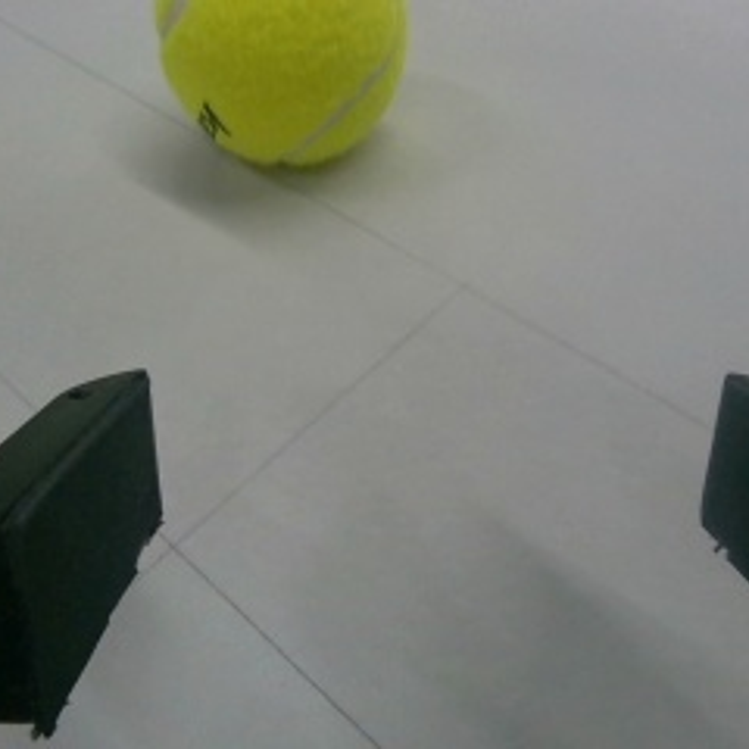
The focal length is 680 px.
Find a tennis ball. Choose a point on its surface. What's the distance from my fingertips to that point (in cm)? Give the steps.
Where the fingertips would meet: pixel (420, 413), depth ~ 11.2 cm
Tennis ball: pixel (282, 67), depth ~ 15.8 cm
Forward = object depth - fingertip depth = 15.8 - 11.2 = 4.6 cm
Right of the fingertips ~ -2.9 cm
Down from the fingertips ~ -7.8 cm
Distance = sqrt(forward**2 + right**2 + down**2) = sqrt(4.6**2 + (-2.9)**2 + (-7.8)**2) = 9.5 cm
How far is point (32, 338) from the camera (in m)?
0.16
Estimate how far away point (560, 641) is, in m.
0.12
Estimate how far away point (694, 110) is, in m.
0.22
